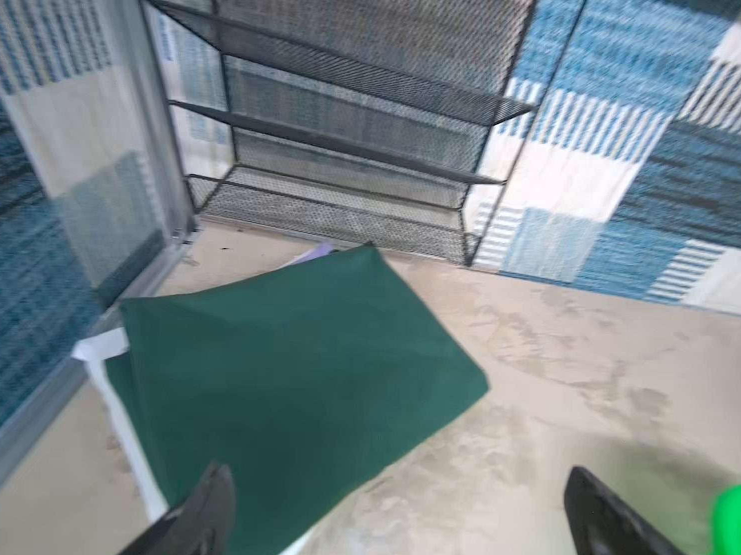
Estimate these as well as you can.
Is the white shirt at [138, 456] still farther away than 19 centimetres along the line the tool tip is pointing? nope
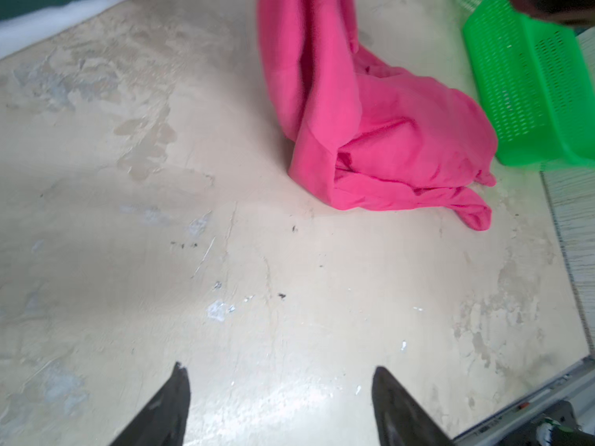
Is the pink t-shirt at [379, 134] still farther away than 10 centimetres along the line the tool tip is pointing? yep
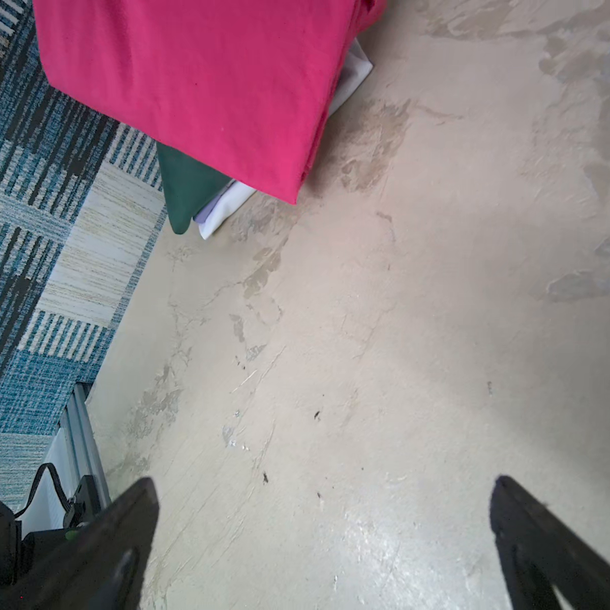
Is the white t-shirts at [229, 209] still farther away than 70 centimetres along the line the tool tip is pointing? nope
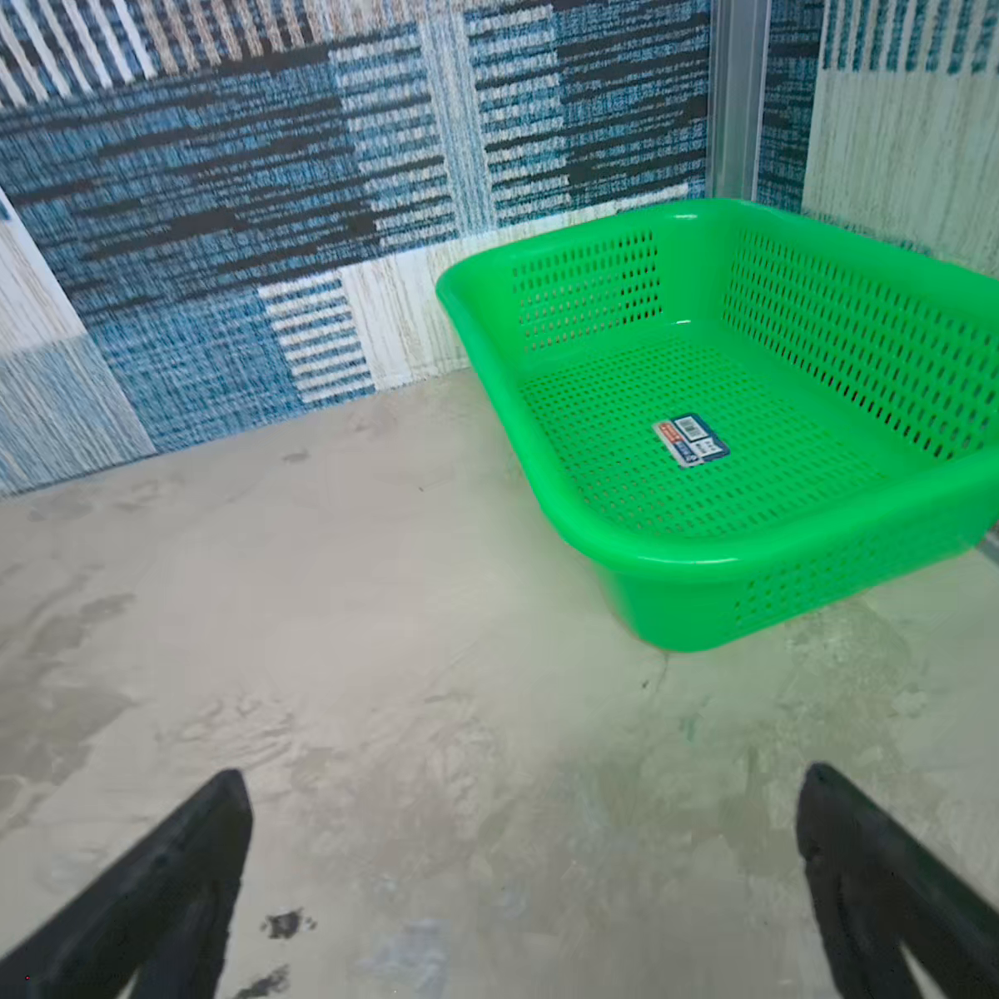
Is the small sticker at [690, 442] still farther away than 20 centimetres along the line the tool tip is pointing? yep
